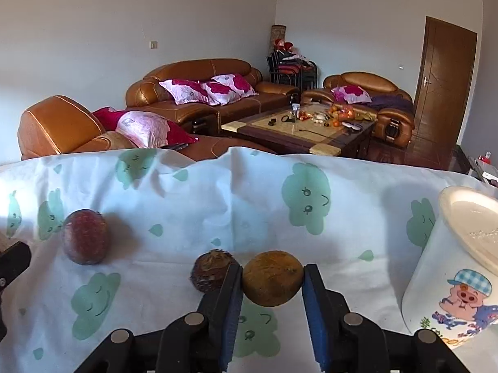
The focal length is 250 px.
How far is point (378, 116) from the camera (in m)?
2.736
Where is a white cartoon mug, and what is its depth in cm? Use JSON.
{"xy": [481, 271], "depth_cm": 9.3}
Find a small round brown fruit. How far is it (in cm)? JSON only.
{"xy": [273, 276], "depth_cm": 10.7}
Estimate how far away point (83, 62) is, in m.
1.520
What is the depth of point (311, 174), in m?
0.222
